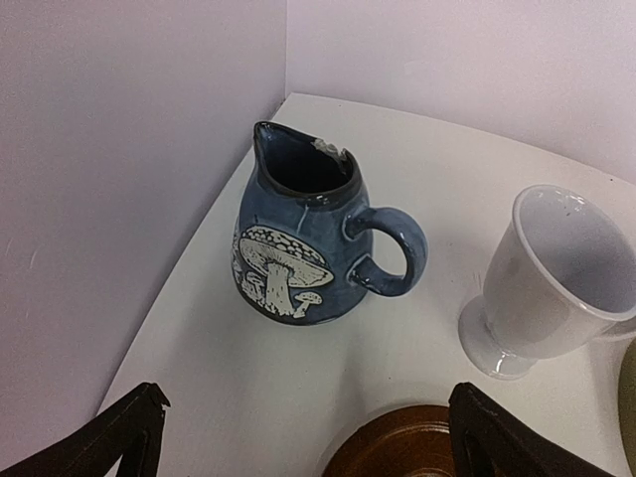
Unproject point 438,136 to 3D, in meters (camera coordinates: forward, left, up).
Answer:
(0.370, -0.153, 0.114)

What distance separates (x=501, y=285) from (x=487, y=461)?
0.302 feet

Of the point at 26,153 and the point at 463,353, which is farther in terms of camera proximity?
the point at 463,353

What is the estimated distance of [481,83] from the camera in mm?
369

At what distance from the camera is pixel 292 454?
148 millimetres

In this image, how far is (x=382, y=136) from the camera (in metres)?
0.359

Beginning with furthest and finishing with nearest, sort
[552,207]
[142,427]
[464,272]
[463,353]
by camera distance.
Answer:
[464,272]
[463,353]
[552,207]
[142,427]

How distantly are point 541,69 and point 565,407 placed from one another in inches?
15.19

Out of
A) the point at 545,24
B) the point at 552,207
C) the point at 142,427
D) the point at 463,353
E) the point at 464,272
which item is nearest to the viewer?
the point at 142,427

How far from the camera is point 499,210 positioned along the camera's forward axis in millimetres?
284

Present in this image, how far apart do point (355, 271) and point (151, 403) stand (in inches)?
4.91

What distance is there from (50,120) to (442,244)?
0.262 meters

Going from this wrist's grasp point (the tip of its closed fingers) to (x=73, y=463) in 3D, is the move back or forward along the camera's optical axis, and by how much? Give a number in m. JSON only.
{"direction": "back", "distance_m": 0.046}

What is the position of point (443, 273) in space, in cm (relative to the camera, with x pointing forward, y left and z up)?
(23.2, -9.8, -3.0)

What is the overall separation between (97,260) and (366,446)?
0.164 m

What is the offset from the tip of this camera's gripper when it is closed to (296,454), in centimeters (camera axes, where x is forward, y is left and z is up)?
(5.5, 0.6, -6.0)

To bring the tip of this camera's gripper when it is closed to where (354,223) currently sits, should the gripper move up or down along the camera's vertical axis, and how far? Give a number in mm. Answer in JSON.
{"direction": "up", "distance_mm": 57}

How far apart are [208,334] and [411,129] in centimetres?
31.7

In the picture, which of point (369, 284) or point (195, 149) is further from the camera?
point (195, 149)

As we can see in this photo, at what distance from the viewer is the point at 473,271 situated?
0.768 ft

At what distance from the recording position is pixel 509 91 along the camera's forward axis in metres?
0.363

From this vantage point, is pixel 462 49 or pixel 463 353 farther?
pixel 462 49

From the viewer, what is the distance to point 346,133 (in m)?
0.358

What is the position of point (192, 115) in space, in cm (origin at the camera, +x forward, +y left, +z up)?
(22.1, 8.2, 8.3)

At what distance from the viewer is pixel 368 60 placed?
39.1 cm

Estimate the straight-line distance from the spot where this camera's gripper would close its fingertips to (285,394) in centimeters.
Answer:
8.6

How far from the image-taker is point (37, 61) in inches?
3.45
